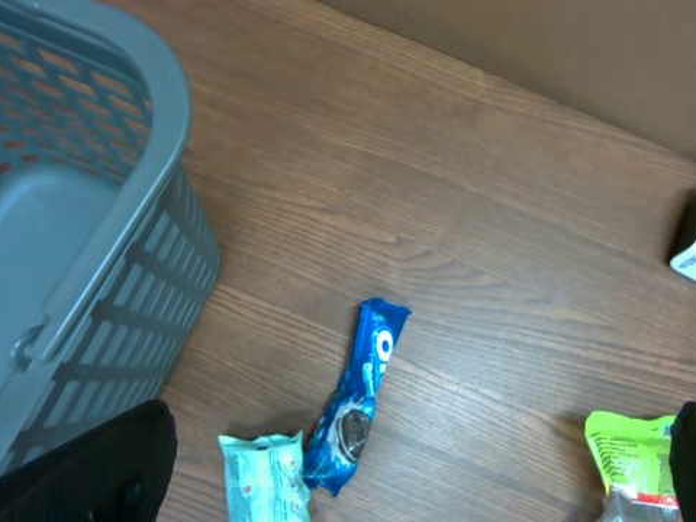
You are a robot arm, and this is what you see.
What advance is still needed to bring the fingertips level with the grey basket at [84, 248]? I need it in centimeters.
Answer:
about 13.0 centimeters
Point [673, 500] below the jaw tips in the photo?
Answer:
yes
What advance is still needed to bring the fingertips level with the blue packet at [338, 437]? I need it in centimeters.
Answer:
about 25.0 centimeters
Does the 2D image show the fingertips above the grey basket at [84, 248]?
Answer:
no
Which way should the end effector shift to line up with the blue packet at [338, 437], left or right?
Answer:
left
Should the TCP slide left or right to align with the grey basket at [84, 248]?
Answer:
left
